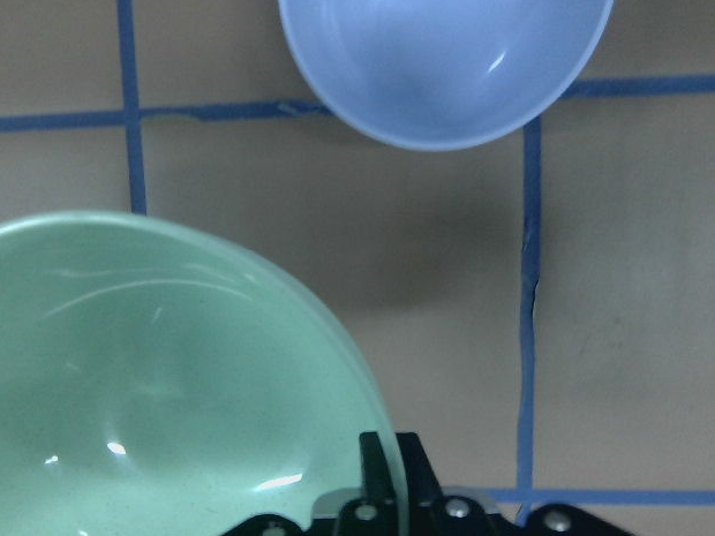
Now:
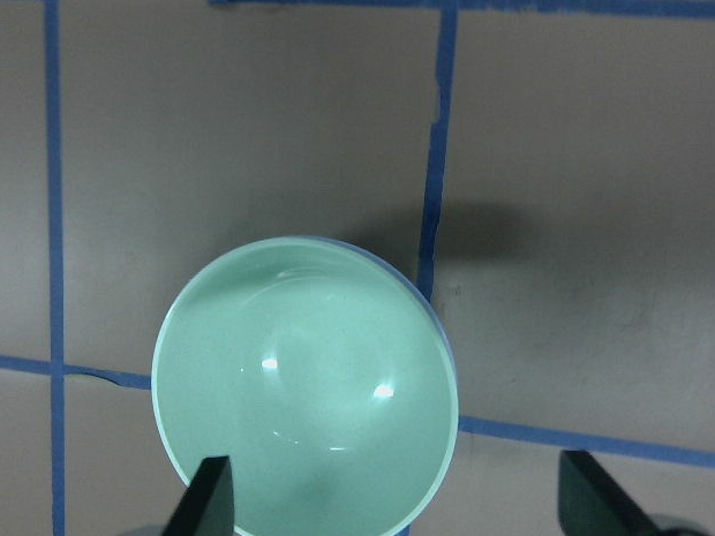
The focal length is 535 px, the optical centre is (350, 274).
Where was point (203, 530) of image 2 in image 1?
on the gripper
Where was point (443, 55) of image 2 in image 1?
out of view
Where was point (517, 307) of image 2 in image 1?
out of view
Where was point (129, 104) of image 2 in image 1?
out of view
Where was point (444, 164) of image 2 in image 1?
out of view
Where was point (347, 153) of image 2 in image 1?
out of view
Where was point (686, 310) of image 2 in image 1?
out of view
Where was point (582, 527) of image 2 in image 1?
on the gripper
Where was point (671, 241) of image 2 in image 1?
out of view
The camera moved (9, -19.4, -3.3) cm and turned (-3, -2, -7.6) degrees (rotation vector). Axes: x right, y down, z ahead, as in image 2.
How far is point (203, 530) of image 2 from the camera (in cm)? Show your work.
Same point in image 1: it moves with the camera, so can't triangulate
Estimated depth ≈ 11.8 cm
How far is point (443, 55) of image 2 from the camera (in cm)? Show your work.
Same point in image 1: out of view, so can't triangulate
Estimated depth ≈ 29.7 cm
